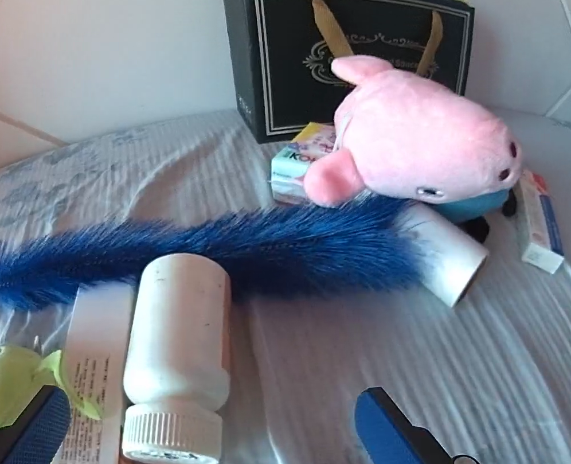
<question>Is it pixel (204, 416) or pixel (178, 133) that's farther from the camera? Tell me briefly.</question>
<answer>Looks like pixel (178, 133).</answer>
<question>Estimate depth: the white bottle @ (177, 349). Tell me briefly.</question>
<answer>Close to 5.6 inches.</answer>
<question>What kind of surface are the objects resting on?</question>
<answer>A light, wrinkled cloth</answer>
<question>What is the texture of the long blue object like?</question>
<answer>It looks fluffy, with many fine, fur-like strands.</answer>
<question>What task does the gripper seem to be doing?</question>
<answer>Picking up objects from clutter</answer>
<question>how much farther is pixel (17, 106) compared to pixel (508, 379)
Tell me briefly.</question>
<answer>Looks like 7.4 inches.</answer>
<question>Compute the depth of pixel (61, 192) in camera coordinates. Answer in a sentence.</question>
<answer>It's about 12.8 inches away.</answer>
